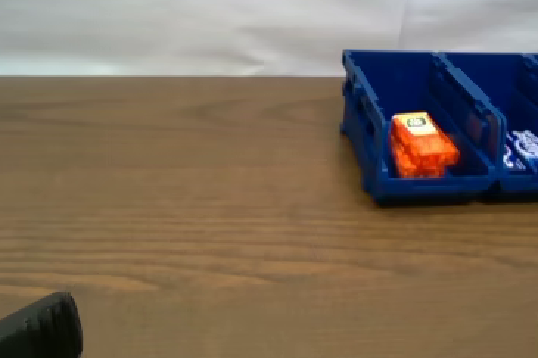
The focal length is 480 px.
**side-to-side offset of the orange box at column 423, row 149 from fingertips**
83 mm right

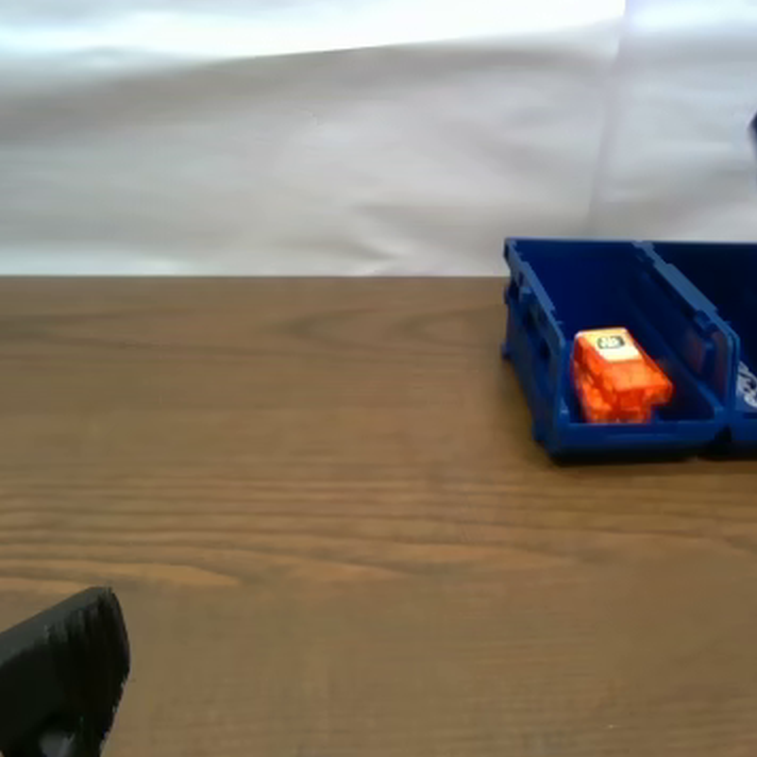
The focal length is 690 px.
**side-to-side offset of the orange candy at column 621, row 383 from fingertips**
83 mm right

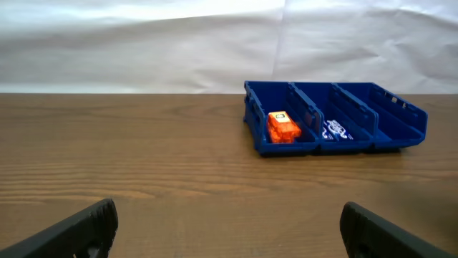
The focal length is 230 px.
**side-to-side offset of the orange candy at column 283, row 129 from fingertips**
84 mm right

